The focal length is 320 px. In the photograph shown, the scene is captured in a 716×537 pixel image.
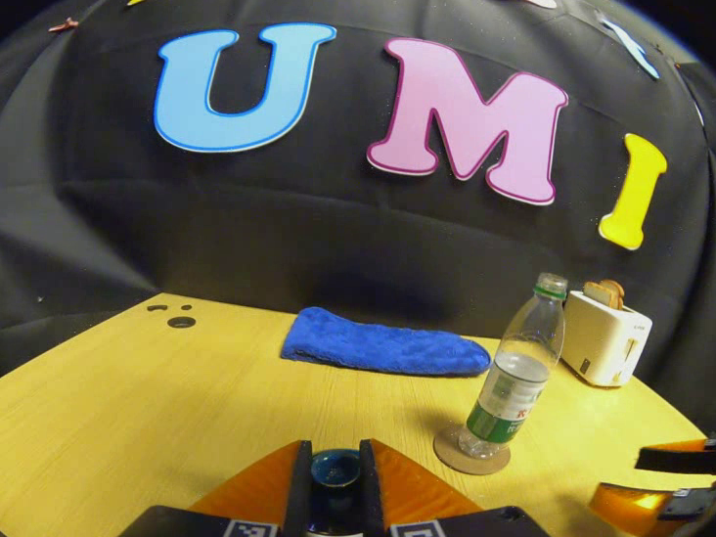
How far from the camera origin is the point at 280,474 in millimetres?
91

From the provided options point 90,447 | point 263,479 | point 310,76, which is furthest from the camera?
point 310,76

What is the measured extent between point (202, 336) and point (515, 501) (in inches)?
21.00

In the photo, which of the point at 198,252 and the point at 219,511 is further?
the point at 198,252

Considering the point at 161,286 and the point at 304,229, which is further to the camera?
the point at 161,286

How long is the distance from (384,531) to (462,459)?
0.868ft

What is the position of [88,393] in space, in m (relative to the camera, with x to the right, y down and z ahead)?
(-0.326, 0.164, 0.240)

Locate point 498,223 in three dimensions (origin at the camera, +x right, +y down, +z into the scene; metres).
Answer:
(0.260, -0.099, 0.530)

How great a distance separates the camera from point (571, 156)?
0.472m

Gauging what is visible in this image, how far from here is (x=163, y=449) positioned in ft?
0.674

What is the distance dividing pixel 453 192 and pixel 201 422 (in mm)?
540

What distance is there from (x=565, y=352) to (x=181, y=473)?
0.701 meters

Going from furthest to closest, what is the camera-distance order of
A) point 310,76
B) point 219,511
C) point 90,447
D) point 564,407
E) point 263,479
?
1. point 310,76
2. point 564,407
3. point 90,447
4. point 263,479
5. point 219,511

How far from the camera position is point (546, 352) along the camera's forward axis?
223 mm

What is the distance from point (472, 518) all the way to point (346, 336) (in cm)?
48.4

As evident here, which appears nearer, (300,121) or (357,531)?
(357,531)

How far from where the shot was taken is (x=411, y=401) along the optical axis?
0.376m

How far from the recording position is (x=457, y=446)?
278 mm

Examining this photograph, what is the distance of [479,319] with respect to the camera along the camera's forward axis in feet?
1.981

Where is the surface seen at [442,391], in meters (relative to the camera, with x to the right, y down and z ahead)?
(0.128, 0.200, 0.408)

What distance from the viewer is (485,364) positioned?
1.467ft

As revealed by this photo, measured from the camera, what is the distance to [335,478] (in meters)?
0.098

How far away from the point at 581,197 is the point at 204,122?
0.733 meters
